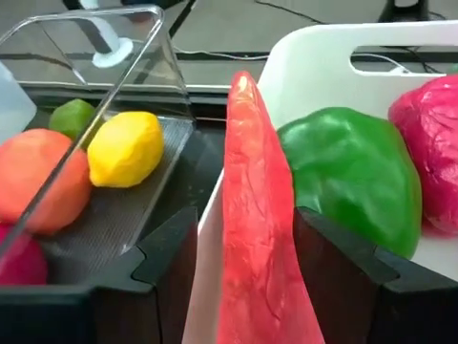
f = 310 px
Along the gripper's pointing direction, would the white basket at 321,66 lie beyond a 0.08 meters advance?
yep
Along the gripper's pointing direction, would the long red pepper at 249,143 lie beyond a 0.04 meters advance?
nope
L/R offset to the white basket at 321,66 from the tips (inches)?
Close to 1.9 inches right.
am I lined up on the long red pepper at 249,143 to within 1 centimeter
nope
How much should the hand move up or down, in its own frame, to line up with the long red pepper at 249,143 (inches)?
Move the gripper 0.9 inches up.
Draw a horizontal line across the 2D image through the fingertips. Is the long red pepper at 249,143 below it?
Nope.
